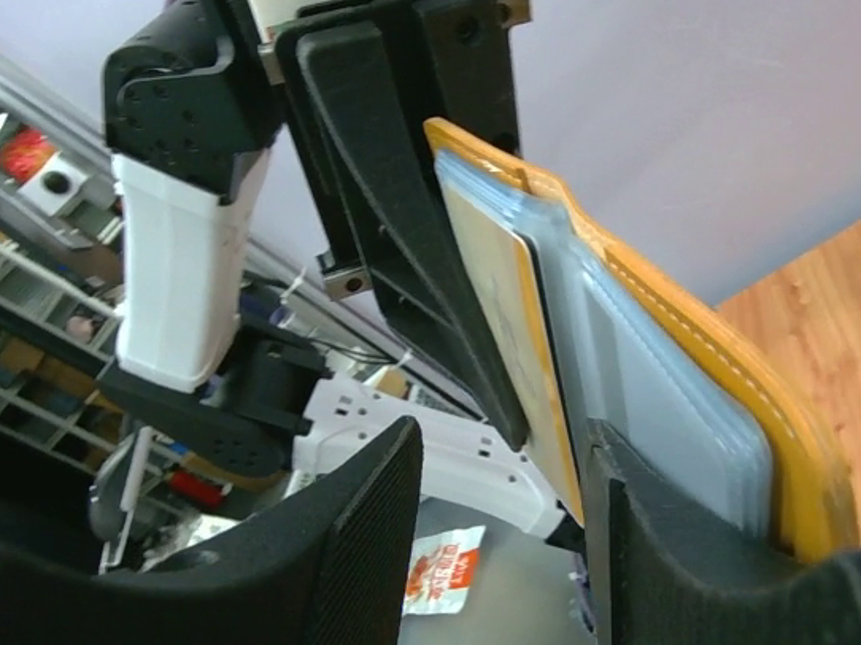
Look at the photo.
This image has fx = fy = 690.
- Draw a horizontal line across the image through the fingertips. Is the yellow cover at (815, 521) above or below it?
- Below.
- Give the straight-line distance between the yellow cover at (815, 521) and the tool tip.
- About 3 inches.
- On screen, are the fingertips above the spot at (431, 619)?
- Yes.
